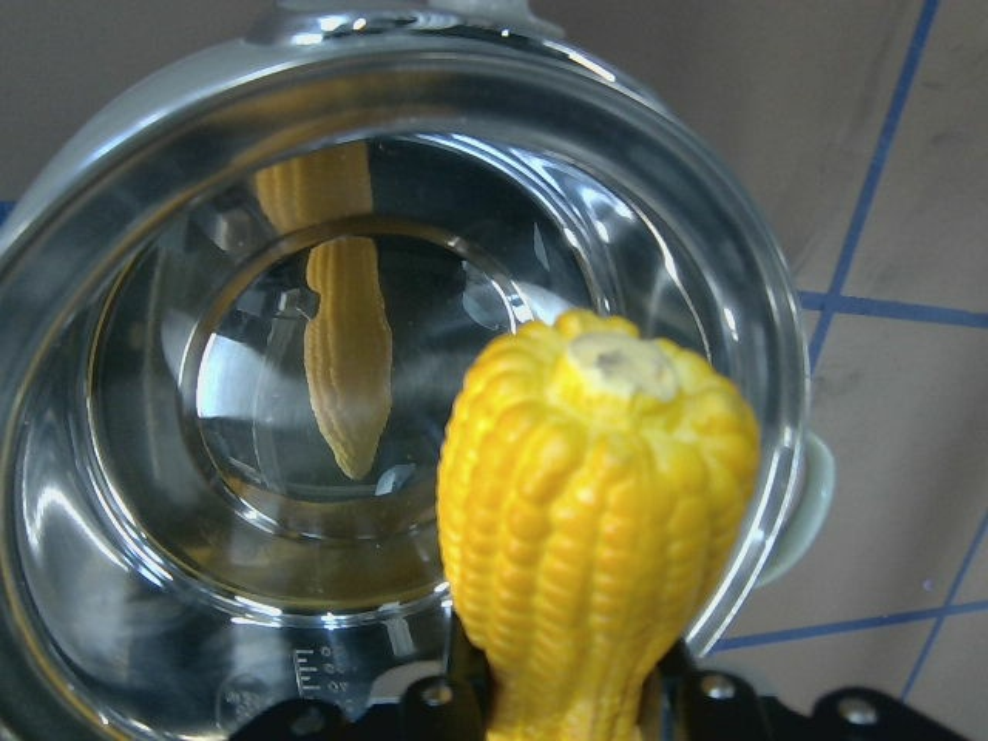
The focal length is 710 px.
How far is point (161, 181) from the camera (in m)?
0.14
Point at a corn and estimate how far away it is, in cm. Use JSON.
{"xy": [598, 463], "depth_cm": 10.5}
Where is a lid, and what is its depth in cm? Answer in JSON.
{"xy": [148, 456], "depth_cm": 25.1}
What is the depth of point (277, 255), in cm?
24.8
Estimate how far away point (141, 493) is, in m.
0.25
